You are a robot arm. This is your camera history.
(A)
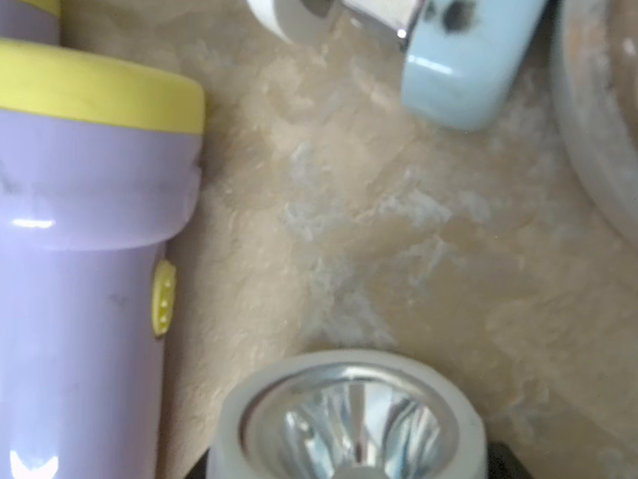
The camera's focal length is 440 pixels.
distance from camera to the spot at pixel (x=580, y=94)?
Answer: 6.4 cm
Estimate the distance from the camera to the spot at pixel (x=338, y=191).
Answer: 10.5 cm
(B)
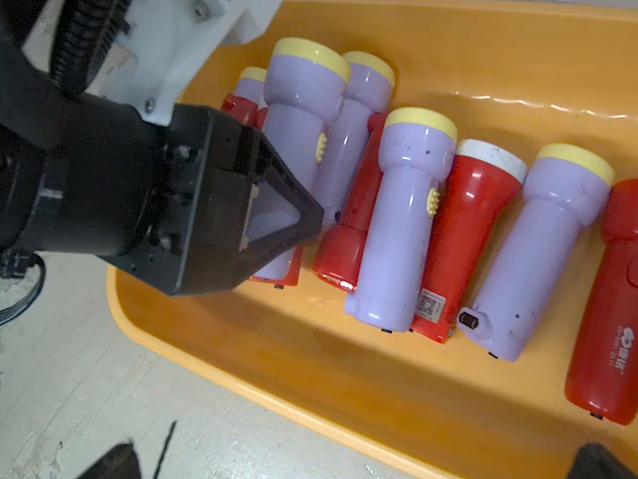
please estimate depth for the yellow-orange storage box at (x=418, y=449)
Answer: 22.6 cm
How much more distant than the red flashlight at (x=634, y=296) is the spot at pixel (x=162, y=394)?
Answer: 14.2 cm
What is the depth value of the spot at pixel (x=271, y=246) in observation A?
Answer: 11.2 cm
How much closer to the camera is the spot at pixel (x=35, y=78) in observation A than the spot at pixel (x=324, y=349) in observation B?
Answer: 24.1 cm
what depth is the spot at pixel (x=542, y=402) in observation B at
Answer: 25.6 cm
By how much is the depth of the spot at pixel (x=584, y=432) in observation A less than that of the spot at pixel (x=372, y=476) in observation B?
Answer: 19.6 cm
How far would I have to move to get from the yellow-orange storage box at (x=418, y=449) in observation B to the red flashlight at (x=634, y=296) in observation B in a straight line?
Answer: 13.5 cm
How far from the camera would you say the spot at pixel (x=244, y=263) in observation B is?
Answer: 20.3 cm
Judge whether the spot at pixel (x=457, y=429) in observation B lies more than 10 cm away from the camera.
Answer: Yes
